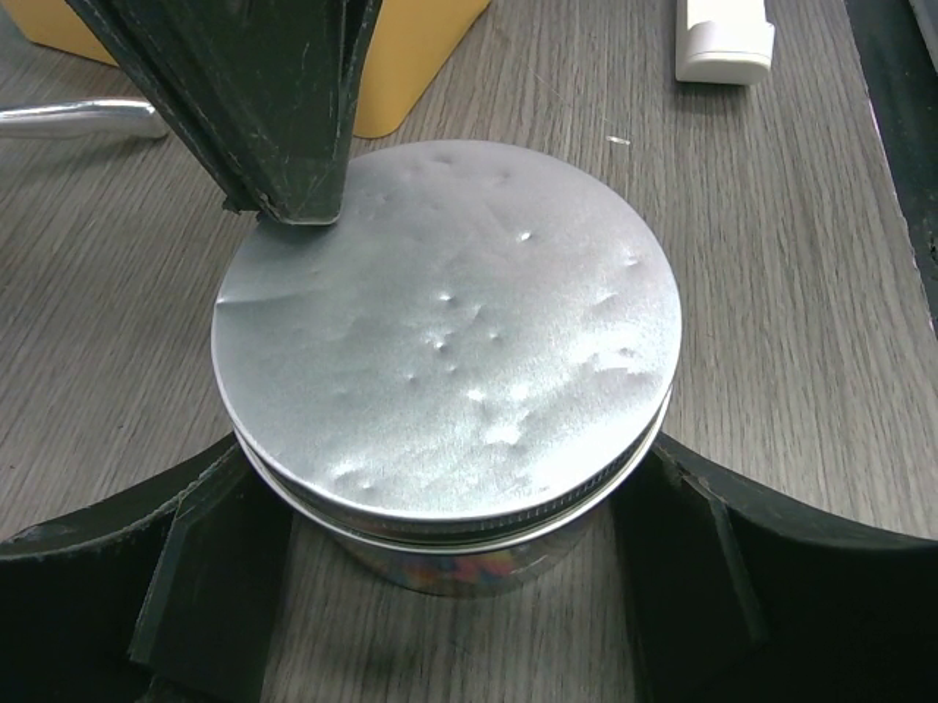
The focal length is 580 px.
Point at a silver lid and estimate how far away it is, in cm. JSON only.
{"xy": [444, 359], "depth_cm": 9.2}
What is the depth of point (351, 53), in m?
0.10
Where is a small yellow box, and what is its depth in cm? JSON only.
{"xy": [418, 32], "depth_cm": 20.8}
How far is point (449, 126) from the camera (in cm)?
22.0
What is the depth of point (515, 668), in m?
0.13
